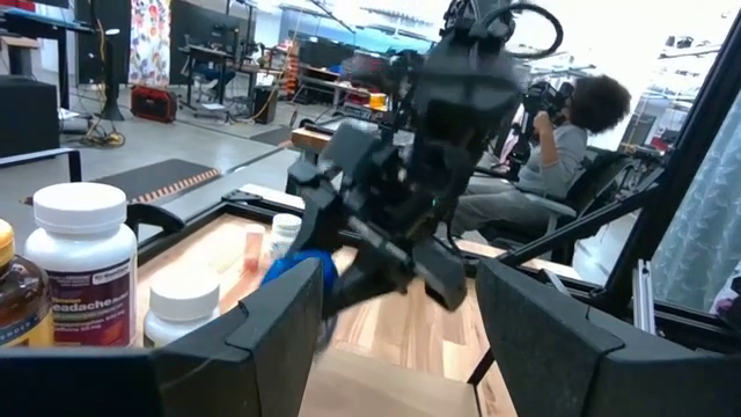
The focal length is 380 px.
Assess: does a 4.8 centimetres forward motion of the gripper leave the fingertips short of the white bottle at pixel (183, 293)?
yes
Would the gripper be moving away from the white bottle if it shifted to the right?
yes
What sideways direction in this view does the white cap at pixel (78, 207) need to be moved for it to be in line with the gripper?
right
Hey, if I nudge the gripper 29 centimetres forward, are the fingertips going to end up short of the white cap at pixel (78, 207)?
no
